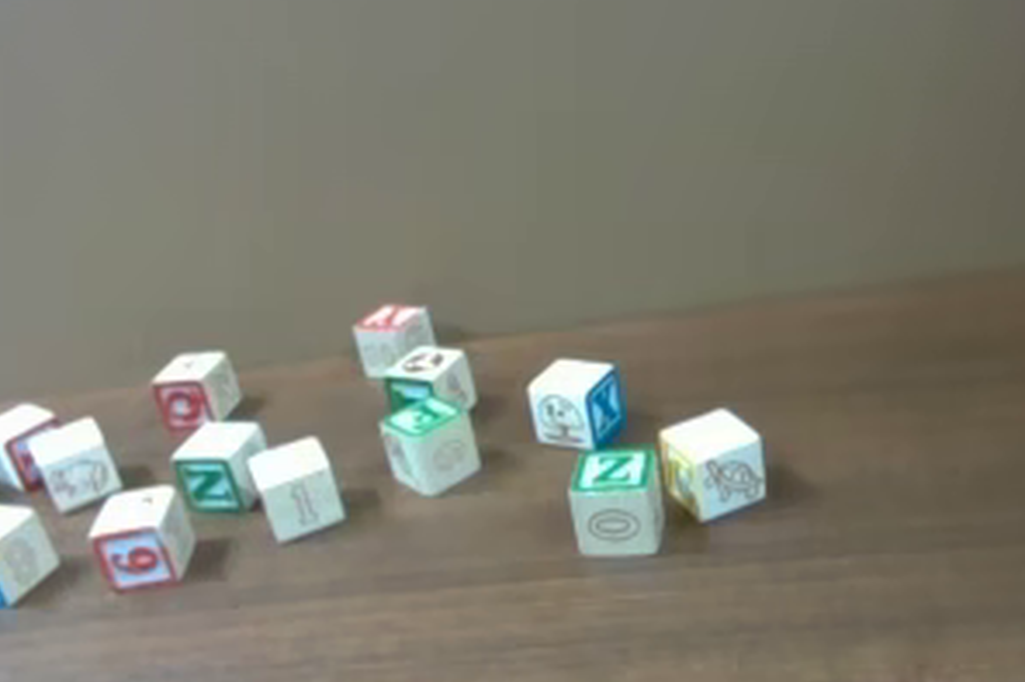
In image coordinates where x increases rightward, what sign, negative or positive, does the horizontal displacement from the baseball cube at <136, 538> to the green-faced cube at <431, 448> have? positive
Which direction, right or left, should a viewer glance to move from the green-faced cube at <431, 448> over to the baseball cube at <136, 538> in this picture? left
